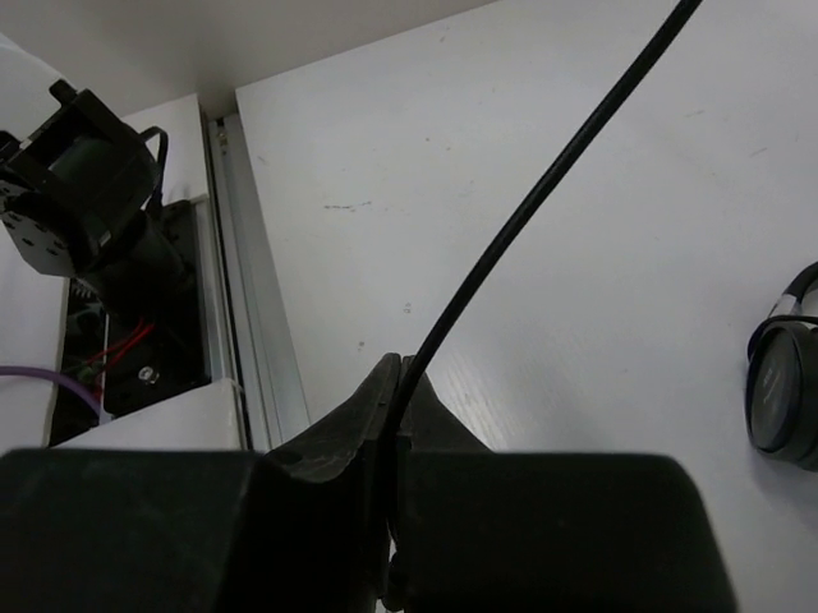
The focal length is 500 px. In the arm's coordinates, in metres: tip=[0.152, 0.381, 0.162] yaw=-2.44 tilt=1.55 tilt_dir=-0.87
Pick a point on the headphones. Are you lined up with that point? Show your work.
Headphones: at (782, 350)
Going straight down, the gripper lands at: (455, 512)
Gap right in the image: about 0.162 m
Gap up in the image: about 0.051 m
Image right, in the arm's axes = (cos(yaw), sin(yaw)) = (cos(-2.44), sin(-2.44)) = (-0.764, -0.645)
Image up, in the arm's axes = (-sin(yaw), cos(yaw)) = (0.645, -0.764)
Move = gap right * image right + gap up * image up = 0.162 * (-0.764, -0.645) + 0.051 * (0.645, -0.764) = (-0.091, -0.143) m
Target = tip + move = (0.152, 0.381) + (-0.091, -0.143) = (0.061, 0.238) m
Length of the move = sqrt((-0.091)^2 + (-0.143)^2) = 0.169 m
Lined up (within 0.02 m)? 0.169 >= 0.02, so no
